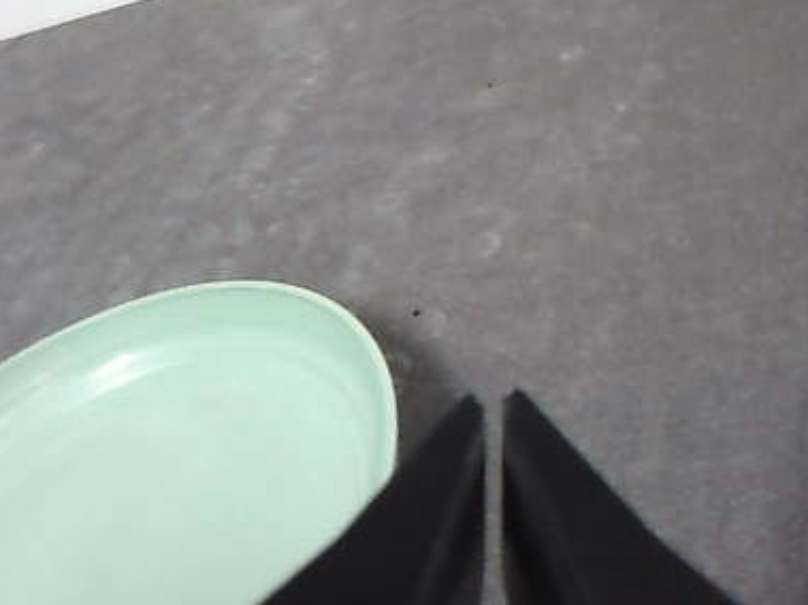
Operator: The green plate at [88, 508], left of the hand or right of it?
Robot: Left for the green plate at [88, 508].
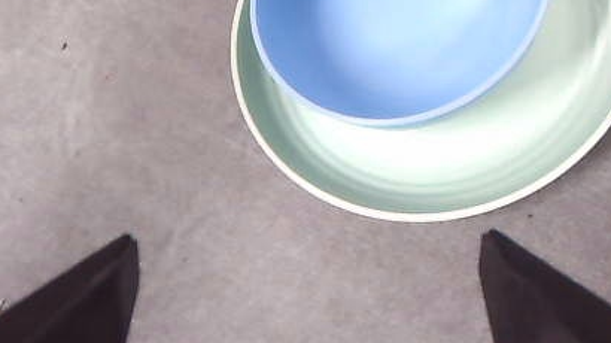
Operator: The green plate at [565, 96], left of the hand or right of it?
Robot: Right for the green plate at [565, 96].
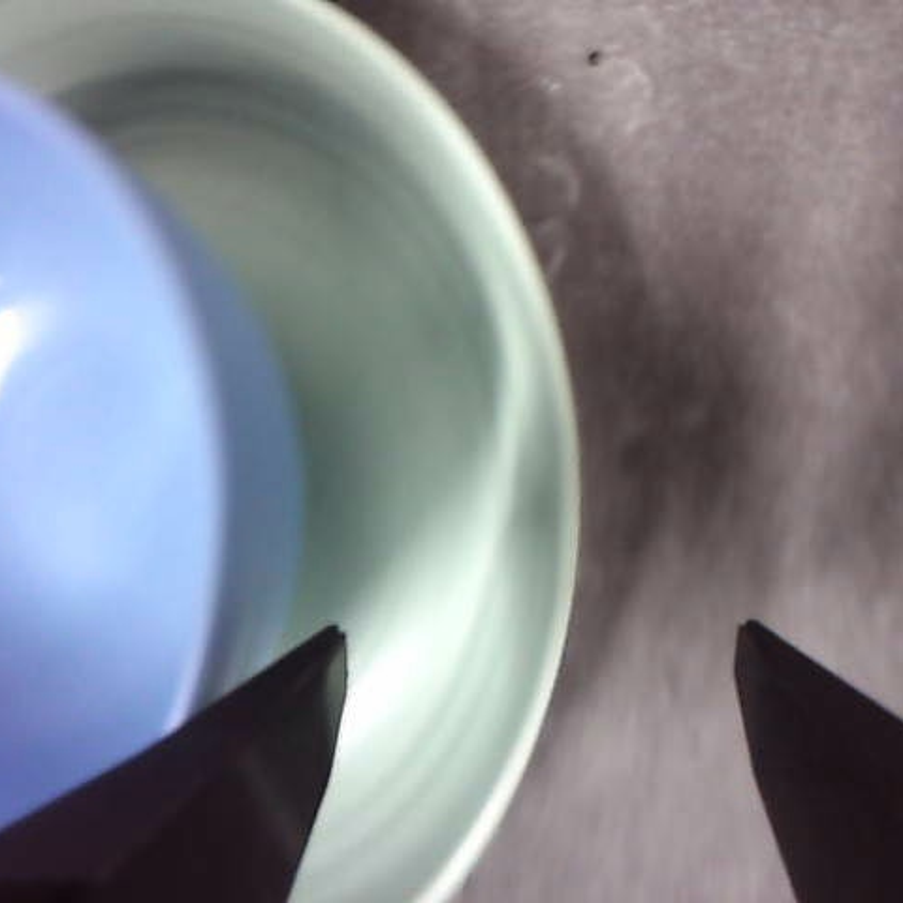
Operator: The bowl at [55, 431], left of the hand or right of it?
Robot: Left for the bowl at [55, 431].
